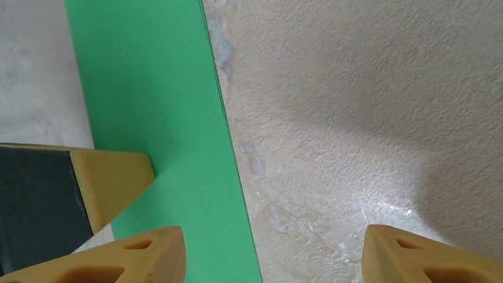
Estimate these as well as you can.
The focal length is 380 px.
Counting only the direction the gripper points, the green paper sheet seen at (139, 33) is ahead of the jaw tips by ten centimetres.
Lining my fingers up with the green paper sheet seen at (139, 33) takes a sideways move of six centimetres to the left.
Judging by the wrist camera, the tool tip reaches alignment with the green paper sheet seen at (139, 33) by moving up.
